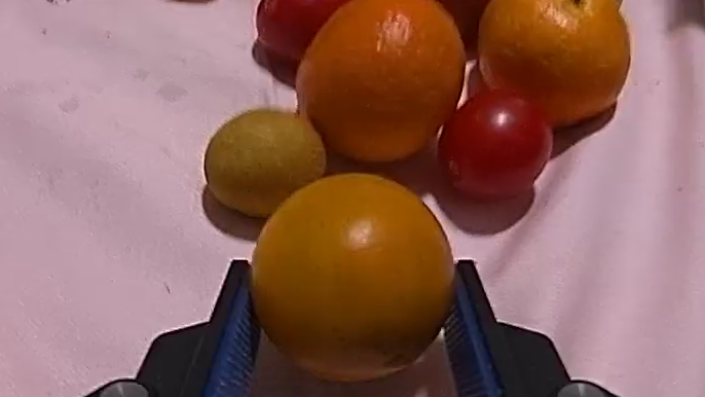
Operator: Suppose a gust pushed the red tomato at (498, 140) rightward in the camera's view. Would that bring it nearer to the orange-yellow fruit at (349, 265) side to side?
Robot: no
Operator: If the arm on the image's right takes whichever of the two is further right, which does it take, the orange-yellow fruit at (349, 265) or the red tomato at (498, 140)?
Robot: the red tomato
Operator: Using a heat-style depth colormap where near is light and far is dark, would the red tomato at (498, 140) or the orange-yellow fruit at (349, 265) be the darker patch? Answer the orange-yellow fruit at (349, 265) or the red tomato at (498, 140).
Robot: the red tomato
